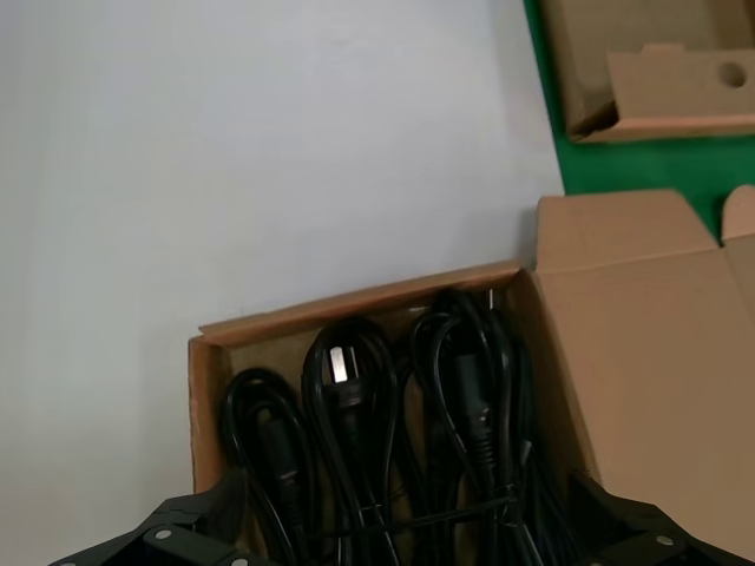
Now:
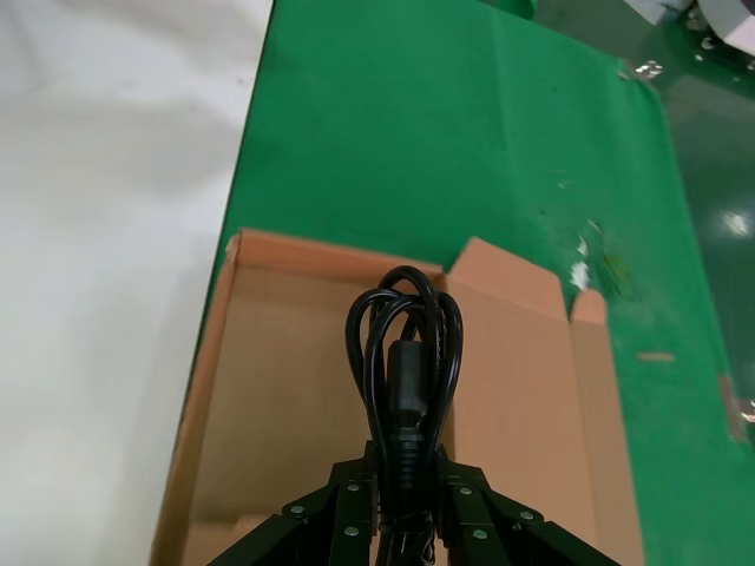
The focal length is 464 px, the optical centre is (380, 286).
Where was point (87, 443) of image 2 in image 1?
[461, 53]
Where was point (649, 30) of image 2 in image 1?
out of view
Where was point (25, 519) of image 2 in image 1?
[442, 107]
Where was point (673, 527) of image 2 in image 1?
out of view
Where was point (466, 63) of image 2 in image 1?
out of view
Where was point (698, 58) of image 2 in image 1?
out of view
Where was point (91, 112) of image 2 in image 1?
out of view
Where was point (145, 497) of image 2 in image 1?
[523, 86]
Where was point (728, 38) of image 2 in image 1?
out of view
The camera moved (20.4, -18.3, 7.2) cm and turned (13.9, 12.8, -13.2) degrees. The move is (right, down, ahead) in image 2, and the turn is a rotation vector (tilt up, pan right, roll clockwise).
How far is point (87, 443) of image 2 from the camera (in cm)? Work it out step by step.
Same point in image 1: (461, 53)
Lens distortion: small
Without the rotation = (461, 53) rotated by (-13.9, -12.8, 13.2) degrees = (388, 194)
Shift in x = 388 - 87 = 301 px
Pixels from centre = 388 - 380 = 8 px
Depth = (focal length × move right - pixels from centre × move ahead) / shift = (464 × 20.4 - 8 × 7.2) / 301 = (9465.6 - 57.6) / 301 = 9408 / 301 = 31.3 cm
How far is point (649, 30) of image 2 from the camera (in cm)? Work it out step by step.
Same point in image 1: out of view, so can't triangulate
Depth by eye ≈ 229.0 cm
